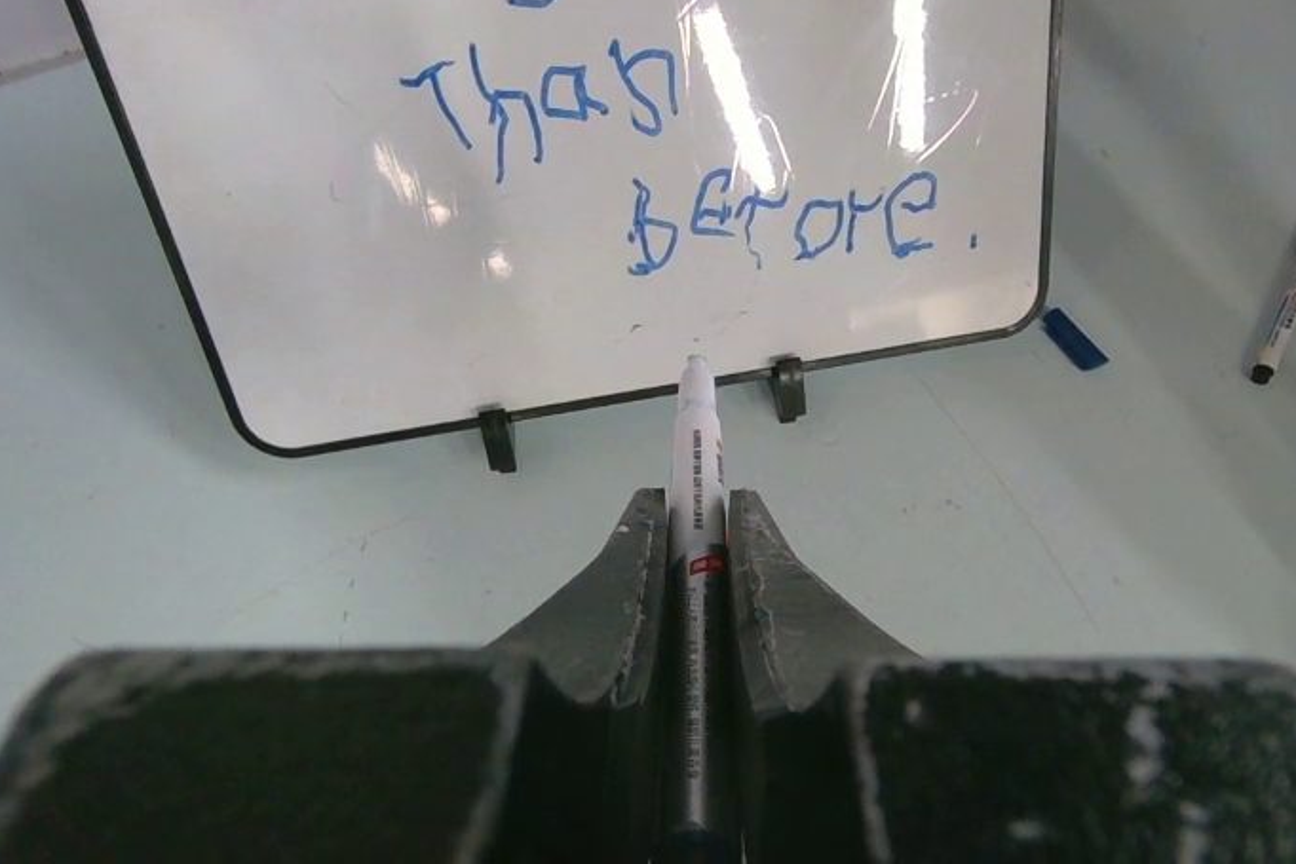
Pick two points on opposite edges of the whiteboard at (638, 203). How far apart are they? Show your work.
True span: about 42.8 cm
Edge pixels: (149, 203), (1048, 203)
Apparent span = 1048 - 149 = 899 px
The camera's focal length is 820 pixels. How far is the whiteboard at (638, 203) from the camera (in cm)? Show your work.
Distance = focal length * true span / apparent span = 820 * 42.8 / 899 = 39.0 cm
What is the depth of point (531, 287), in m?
0.401
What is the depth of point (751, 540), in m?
0.114
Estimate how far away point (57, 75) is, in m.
0.536
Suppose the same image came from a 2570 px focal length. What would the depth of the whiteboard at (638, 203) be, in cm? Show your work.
Distance = focal length * true span / apparent span = 2570 * 42.8 / 899 = 122.4 cm
